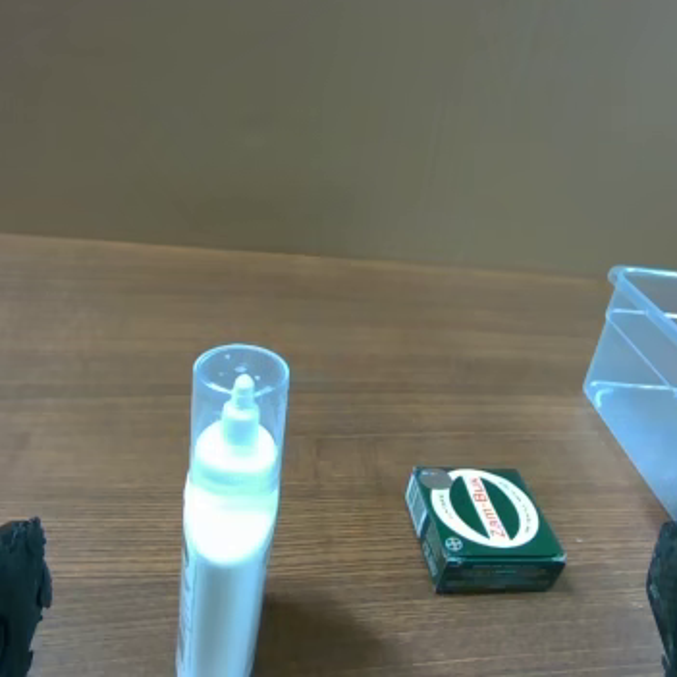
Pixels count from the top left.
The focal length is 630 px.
If the bottle @ (228, 535) were pushed directly toward the centre of the photo, which way would it move in the image, left or right? Answer: right
After flipping this image so top swaps with bottom, is the green box @ (490, 544) on the right or left? Answer: right
